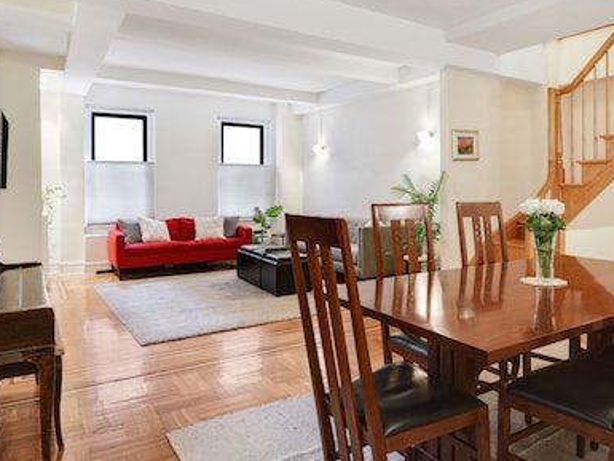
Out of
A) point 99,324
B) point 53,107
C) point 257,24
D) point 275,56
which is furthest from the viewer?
point 53,107

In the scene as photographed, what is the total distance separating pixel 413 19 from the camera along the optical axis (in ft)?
13.3

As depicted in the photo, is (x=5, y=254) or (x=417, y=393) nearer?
(x=417, y=393)

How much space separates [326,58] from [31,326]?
4431mm

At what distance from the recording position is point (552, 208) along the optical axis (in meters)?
2.09

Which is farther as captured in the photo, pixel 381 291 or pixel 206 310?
pixel 206 310

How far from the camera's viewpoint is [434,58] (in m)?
4.27

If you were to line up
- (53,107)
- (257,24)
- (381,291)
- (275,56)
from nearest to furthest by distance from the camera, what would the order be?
(381,291), (257,24), (275,56), (53,107)

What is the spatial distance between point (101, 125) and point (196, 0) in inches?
200

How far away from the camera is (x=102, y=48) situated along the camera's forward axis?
184 inches

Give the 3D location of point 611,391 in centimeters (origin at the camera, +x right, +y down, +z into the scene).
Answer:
(103, 55, 163)

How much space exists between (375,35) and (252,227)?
4910mm

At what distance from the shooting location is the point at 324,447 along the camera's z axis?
1.87 metres

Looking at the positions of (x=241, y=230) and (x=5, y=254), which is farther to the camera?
(x=241, y=230)

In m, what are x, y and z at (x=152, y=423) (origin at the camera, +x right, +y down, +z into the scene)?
(-0.74, 0.94, 2.75)

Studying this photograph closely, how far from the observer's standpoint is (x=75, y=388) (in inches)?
129

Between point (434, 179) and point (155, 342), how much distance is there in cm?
361

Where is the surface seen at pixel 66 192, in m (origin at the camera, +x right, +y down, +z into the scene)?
(-3.11, -0.54, 7.25)

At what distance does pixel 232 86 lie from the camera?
7440mm

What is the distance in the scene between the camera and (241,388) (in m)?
3.12

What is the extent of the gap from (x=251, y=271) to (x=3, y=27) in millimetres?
3296

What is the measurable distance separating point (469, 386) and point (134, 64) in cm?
606

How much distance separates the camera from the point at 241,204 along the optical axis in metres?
8.70
